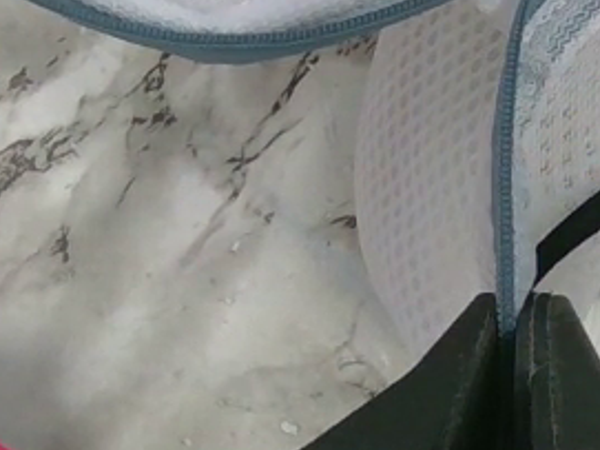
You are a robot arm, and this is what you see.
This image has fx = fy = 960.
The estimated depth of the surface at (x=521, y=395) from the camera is 9.8cm.
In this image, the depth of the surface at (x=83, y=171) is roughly 22.7cm.
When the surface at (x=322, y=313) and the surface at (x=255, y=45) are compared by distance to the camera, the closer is the surface at (x=255, y=45).
